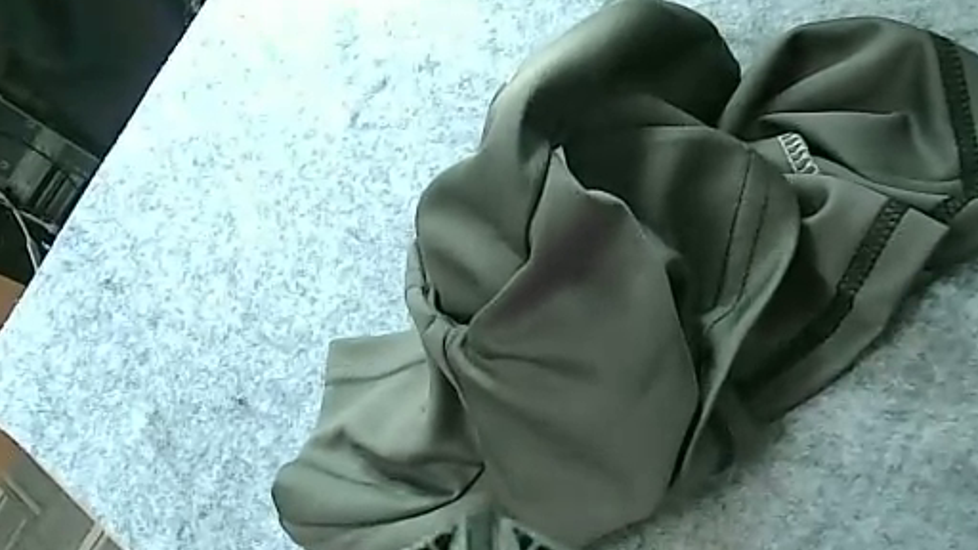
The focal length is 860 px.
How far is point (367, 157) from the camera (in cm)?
36.2
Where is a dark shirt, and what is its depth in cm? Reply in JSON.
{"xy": [600, 302], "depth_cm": 21.9}
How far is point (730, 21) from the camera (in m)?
0.310
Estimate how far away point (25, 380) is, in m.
0.410
